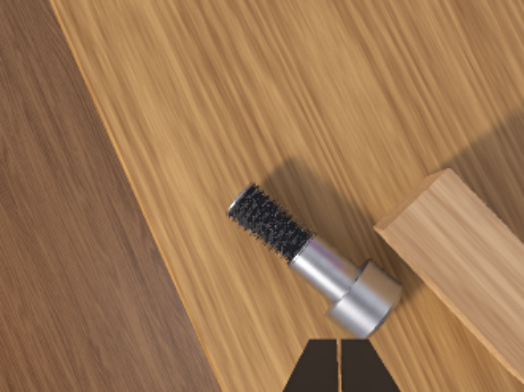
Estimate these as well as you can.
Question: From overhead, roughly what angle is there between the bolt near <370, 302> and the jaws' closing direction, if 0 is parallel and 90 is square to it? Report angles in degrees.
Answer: 39

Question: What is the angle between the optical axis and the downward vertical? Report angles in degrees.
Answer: 6

